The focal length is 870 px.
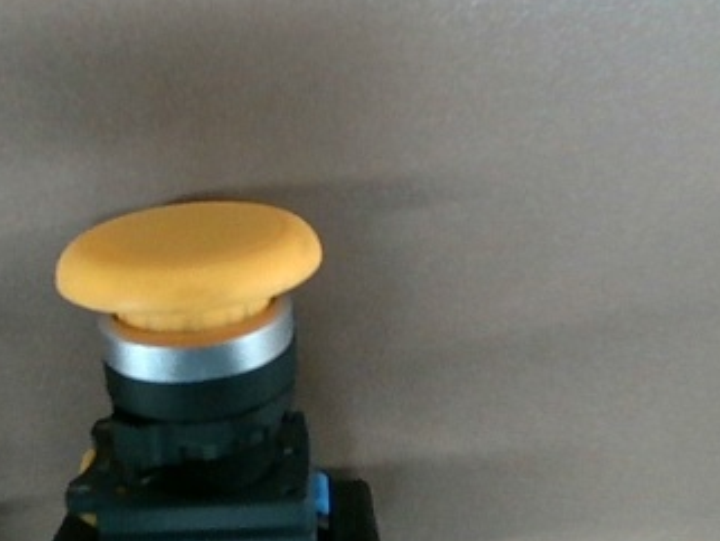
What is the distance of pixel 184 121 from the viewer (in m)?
0.145

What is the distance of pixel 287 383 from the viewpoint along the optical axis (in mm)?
140

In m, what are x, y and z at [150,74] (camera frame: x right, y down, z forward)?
(-0.035, -0.033, 0.142)

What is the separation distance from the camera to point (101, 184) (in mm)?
147

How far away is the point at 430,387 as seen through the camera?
0.164 metres

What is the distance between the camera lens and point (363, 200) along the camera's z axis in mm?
152

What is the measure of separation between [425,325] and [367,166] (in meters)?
0.031

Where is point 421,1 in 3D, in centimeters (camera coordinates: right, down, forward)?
(1.0, -4.5, 14.2)

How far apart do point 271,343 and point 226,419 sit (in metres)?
0.014

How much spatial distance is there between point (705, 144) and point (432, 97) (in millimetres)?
48

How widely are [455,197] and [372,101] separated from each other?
0.88 inches

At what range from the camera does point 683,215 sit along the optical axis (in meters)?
0.157

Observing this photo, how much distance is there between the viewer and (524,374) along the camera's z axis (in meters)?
0.165

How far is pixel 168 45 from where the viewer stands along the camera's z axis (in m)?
0.141

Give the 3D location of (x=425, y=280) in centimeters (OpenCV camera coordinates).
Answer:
(1.1, 0.2, 15.8)

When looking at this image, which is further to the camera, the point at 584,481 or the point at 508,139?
the point at 584,481

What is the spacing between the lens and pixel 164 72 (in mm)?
142

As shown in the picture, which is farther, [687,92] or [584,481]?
[584,481]

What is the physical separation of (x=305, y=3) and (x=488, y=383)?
7.7 cm

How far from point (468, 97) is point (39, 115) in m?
0.073

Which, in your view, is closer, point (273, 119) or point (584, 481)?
point (273, 119)
